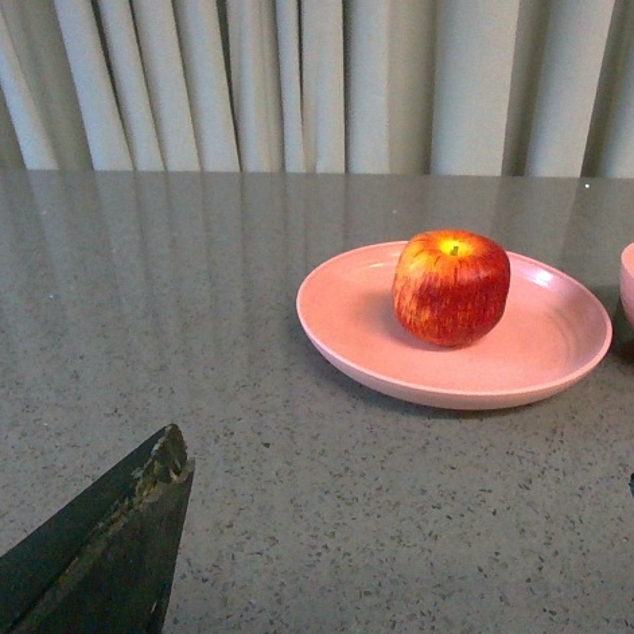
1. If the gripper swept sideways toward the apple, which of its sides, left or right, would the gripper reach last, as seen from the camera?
right
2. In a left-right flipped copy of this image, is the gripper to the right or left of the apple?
right
